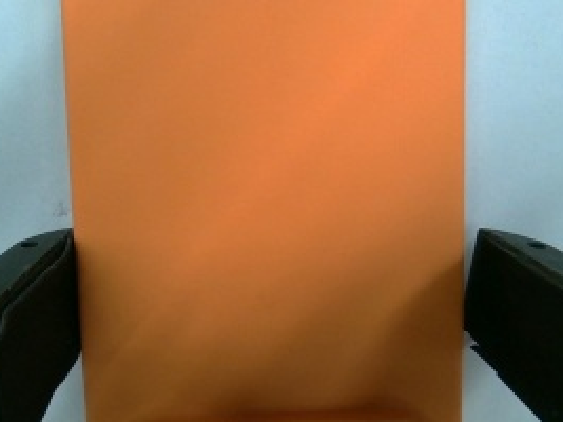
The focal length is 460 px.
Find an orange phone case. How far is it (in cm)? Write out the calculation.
Location: (264, 212)
Endpoints: (79, 253), (462, 253)
Apparent span = 462 − 79 = 383 px
Physical span ≈ 6.9 cm
Distance from the camera = focal length × physical span / apparent span = 460 × 6.9 / 383 = 8.3 cm
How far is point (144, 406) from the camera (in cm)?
8.3
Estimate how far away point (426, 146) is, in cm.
8.1
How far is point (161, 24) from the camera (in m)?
0.08
